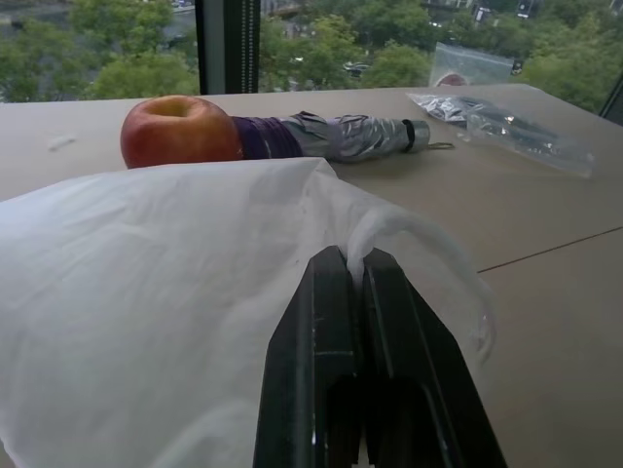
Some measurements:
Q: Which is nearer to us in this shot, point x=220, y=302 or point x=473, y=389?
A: Point x=473, y=389
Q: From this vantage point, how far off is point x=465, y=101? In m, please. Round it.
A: 0.53 m
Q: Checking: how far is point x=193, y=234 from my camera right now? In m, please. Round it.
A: 0.13 m
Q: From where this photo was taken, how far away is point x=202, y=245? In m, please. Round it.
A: 0.13 m
